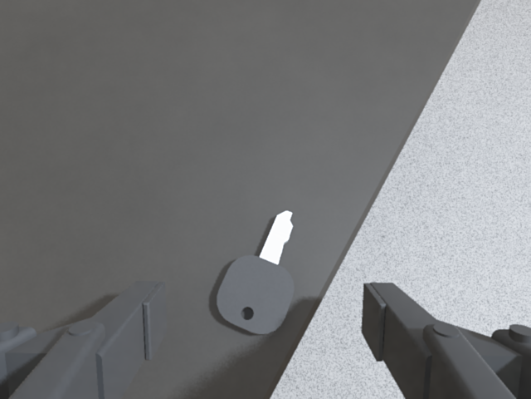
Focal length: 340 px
* **gripper approach offset of the key (cm):** 1.3
* **TCP delta to the spot at pixel column 340, row 203 (cm; count right and up and forward as positive):** [+2.9, +2.5, +3.4]
* **shift to point the gripper at the spot at pixel column 261, row 337 (cm; use signs: + is right and up):** [-0.1, -1.4]
* **EE-frame delta to the spot at pixel column 52, row 18 (cm; use signs: + is right and up and forward):** [-10.2, +10.8, +8.2]
* **fingertips to the spot at pixel column 261, row 337 along approach axis (cm):** 0.7
